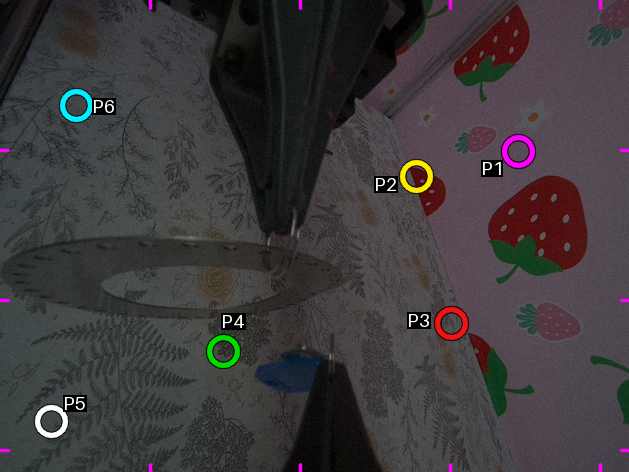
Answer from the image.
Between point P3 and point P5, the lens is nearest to point P5.
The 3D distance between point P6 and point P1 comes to 74 centimetres.
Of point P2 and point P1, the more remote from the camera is point P2.
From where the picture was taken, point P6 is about 28 centimetres away.
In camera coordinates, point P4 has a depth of 26 centimetres.
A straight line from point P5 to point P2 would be 78 centimetres long.
